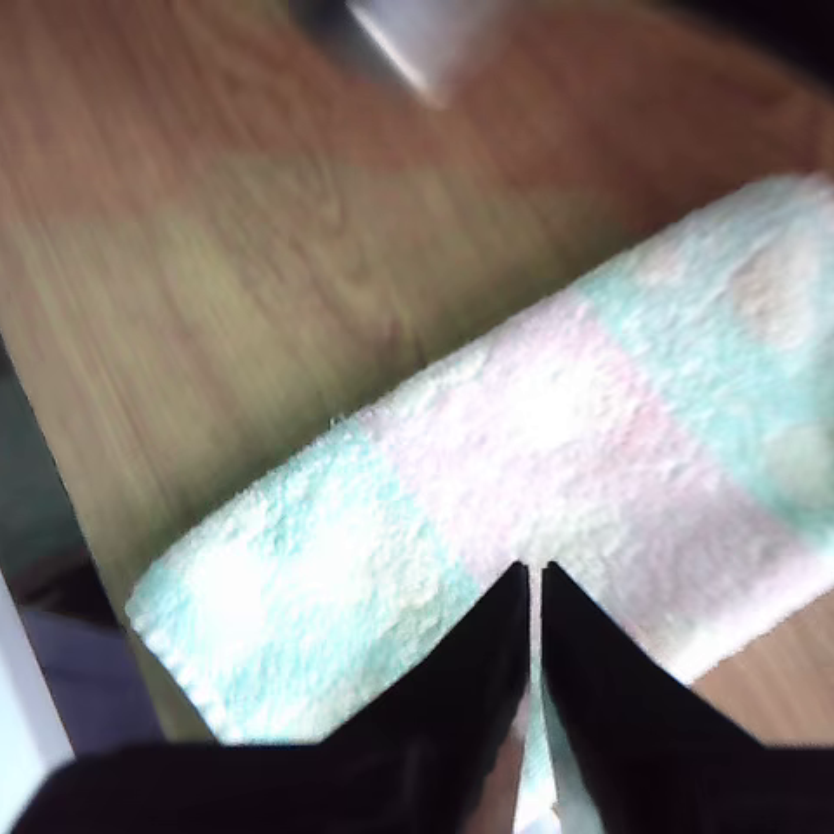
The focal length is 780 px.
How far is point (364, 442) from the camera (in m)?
0.233
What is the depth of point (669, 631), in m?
0.223
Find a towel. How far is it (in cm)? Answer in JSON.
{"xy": [598, 435], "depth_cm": 23.2}
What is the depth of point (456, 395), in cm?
23.4
